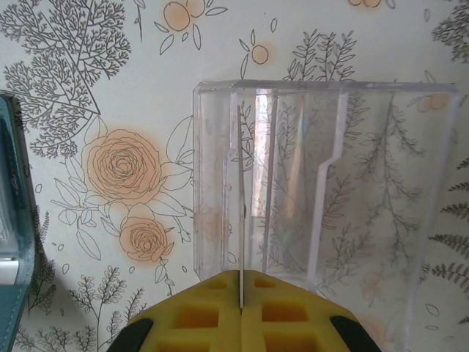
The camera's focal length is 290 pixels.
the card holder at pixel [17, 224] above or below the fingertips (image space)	above
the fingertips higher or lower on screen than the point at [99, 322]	higher
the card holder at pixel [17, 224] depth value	5.7 in
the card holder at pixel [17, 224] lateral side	left
